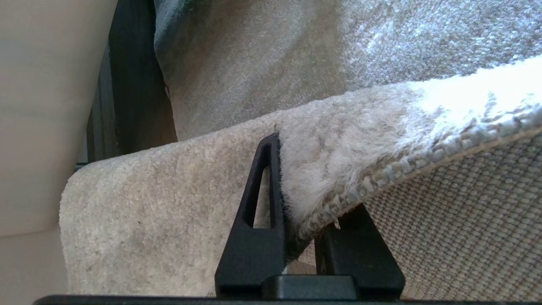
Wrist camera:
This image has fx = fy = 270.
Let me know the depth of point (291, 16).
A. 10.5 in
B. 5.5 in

A. 10.5 in

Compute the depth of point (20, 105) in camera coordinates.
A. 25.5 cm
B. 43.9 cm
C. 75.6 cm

A. 25.5 cm

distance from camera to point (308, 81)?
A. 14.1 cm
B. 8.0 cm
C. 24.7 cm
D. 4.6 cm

C. 24.7 cm

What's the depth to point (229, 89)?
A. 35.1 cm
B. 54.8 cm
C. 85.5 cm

A. 35.1 cm

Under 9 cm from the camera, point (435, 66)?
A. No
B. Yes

A. No

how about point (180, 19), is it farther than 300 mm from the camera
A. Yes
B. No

A. Yes

